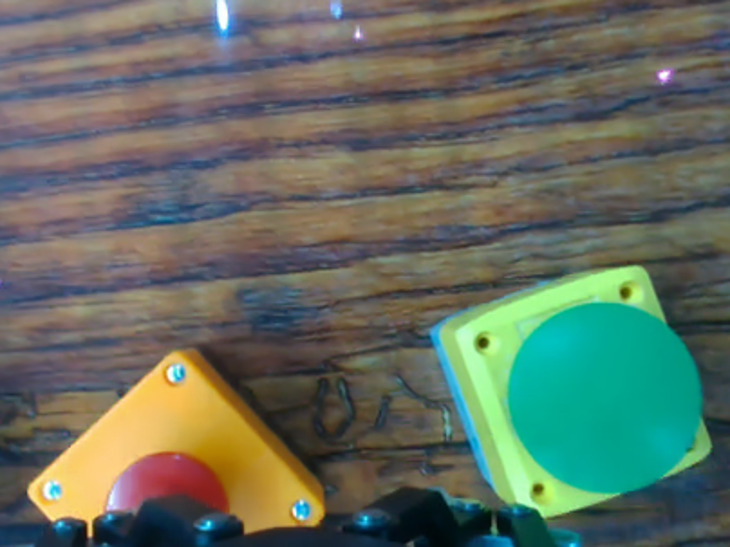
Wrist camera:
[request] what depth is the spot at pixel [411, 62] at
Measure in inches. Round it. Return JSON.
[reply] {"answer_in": 14}
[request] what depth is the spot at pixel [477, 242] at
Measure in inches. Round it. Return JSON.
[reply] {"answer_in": 14}
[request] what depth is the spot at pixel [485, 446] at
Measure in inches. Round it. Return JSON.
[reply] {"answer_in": 12}
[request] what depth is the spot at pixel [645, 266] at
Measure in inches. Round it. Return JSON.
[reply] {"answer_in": 14}
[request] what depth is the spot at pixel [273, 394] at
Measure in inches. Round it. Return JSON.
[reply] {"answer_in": 14}
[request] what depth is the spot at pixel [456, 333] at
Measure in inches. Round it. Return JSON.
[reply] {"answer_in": 11}
